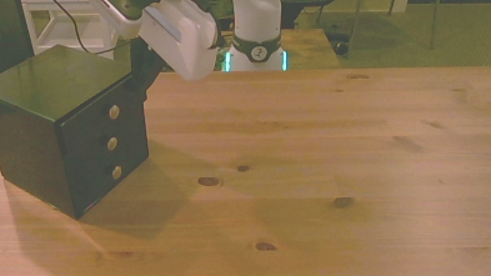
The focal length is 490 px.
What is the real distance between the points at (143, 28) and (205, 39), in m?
0.10
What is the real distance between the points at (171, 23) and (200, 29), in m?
0.04
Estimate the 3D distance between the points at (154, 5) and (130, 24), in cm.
6.9
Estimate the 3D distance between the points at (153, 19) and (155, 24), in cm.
0.7
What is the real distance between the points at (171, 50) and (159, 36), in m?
0.03
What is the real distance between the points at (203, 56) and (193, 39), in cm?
2.5
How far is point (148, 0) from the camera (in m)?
0.54
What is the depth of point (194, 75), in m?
0.54
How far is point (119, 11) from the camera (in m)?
0.61
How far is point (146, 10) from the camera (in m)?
0.56
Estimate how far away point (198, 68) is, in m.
0.53
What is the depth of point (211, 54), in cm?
53.4
